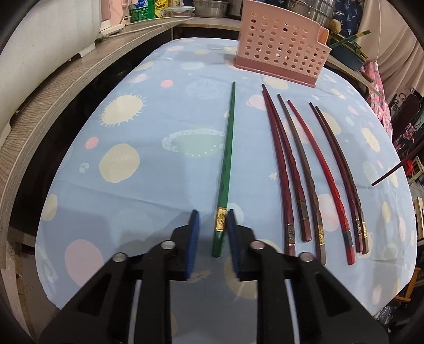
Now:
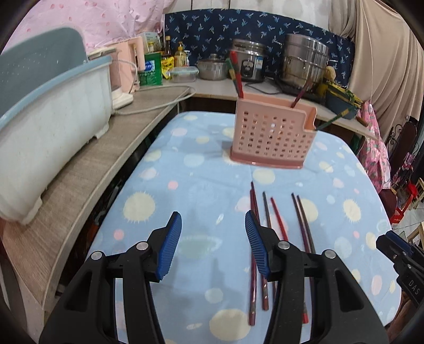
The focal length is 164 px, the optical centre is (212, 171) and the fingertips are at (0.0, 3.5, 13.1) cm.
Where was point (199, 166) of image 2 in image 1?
[199, 69]
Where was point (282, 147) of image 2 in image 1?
[294, 56]
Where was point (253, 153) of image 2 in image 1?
[262, 60]
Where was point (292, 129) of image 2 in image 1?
[305, 38]
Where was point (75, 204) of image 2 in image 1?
[42, 109]
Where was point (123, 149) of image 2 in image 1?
[108, 53]
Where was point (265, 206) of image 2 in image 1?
[282, 107]
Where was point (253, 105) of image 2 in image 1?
[263, 6]
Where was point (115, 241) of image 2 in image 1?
[86, 151]
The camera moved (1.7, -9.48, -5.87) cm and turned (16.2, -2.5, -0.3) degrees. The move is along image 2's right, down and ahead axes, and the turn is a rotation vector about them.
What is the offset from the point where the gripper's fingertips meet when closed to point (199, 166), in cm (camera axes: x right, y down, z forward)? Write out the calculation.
Match in image 1: (199, 69)
Lens distortion: too large to triangulate
Depth by eye ≈ 35.0 cm
Right of the camera = (x - centre x) × depth / focal length = (199 - 212) × 35.0 / 164 = -2.8 cm
Down from the camera = (y - centre y) × depth / focal length = (166 - 171) × 35.0 / 164 = -1.1 cm
From the fingertips = (right, down, depth) - fingertips = (-2.8, -1.1, 35.0) - (0.0, 3.5, 13.1) = (-2.8, -4.6, 21.9) cm
Would closing now pinch that exact spot? no
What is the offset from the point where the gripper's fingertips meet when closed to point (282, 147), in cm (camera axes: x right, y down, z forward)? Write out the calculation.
Match in image 1: (294, 56)
Lens distortion: too large to triangulate
Depth by eye ≈ 32.2 cm
Right of the camera ≈ 14.8 cm
Down from the camera ≈ -5.2 cm
From the fingertips = (right, down, depth) - fingertips = (14.8, -5.2, 32.2) - (0.0, 3.5, 13.1) = (14.8, -8.7, 19.1) cm
Would closing now pinch that exact spot? no
